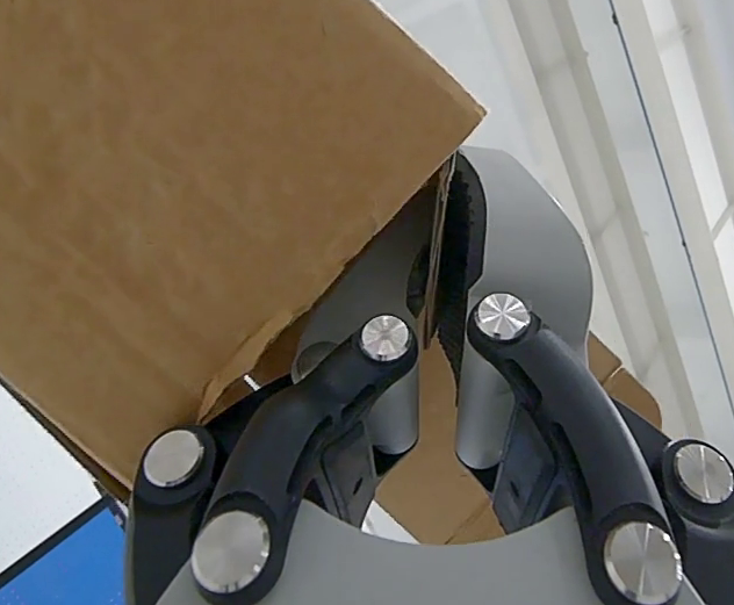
1. At what distance from the camera does the spot at (213,249) appear? Reply in plain English.
As far as I can tell, the spot at (213,249) is 9.1 centimetres from the camera.
2. Distance between the spot at (476,196) and the spot at (238,290) please
Reply in plain English.
The direct distance between the spot at (476,196) and the spot at (238,290) works out to 4.2 centimetres.
3. The spot at (213,249) from the spot at (481,415), distance? Reply in plain English.
The 3D distance between the spot at (213,249) and the spot at (481,415) comes to 4.8 centimetres.
